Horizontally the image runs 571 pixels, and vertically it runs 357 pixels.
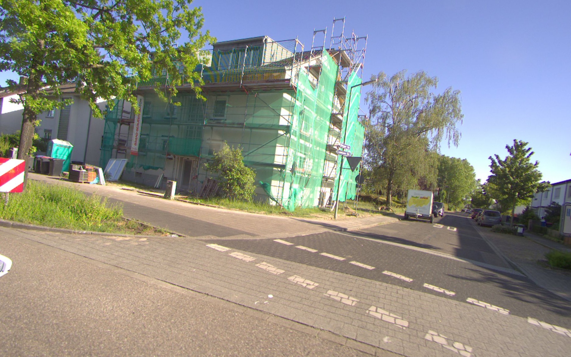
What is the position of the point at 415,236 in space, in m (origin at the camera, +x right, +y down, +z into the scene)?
(5.83, 2.17, 13.30)

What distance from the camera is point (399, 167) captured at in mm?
32911

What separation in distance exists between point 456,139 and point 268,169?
84.2 ft

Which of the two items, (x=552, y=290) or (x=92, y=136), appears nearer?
(x=552, y=290)

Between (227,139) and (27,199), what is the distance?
1228cm

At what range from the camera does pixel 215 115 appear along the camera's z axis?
1772 centimetres

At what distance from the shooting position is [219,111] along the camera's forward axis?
1735 centimetres

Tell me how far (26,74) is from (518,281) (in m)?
13.3

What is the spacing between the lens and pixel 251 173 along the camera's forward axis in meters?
14.9

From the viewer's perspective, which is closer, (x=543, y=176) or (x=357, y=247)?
(x=357, y=247)

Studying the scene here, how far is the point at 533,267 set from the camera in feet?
29.7

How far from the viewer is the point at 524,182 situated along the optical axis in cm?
2391

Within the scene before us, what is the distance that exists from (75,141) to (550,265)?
34.2 meters

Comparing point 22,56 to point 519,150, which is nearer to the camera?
point 22,56

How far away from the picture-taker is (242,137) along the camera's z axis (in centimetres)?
1637

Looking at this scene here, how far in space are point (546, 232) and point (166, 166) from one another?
3009 cm

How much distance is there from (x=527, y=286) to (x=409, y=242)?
15.7 feet

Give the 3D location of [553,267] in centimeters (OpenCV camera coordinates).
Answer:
(824, 241, 907)

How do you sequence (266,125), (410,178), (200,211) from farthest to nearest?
(410,178) → (266,125) → (200,211)

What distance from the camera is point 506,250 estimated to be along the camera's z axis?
13.2 metres

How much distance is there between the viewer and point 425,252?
867cm

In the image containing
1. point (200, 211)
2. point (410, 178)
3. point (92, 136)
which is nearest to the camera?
point (200, 211)

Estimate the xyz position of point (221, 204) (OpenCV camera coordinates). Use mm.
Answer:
(-3101, 815, 13855)
